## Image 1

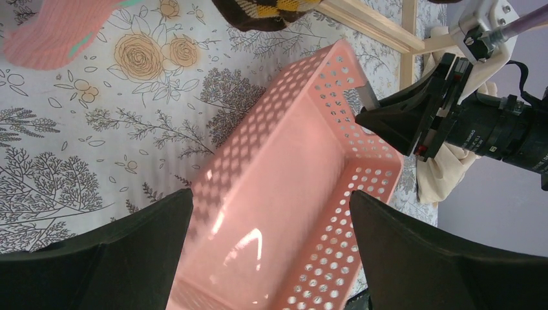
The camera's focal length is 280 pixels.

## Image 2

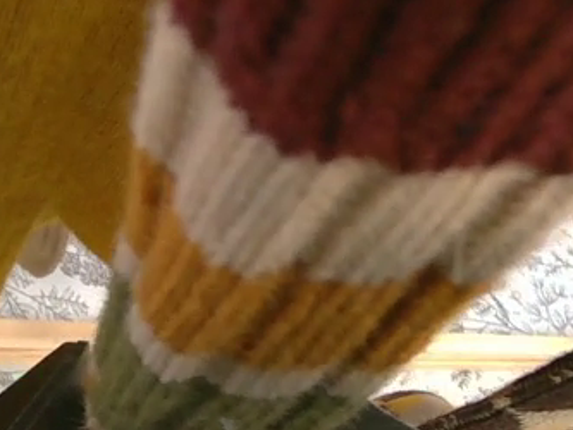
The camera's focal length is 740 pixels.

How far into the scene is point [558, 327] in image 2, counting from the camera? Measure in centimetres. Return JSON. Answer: {"estimate_cm": 59.1}
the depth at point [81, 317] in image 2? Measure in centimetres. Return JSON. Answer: {"estimate_cm": 41.5}
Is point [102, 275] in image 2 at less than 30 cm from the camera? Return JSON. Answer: {"estimate": false}
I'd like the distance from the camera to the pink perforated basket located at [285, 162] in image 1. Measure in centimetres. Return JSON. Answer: {"estimate_cm": 35.3}
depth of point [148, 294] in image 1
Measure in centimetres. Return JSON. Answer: {"estimate_cm": 9.7}
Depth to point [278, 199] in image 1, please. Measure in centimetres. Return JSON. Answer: {"estimate_cm": 35.3}
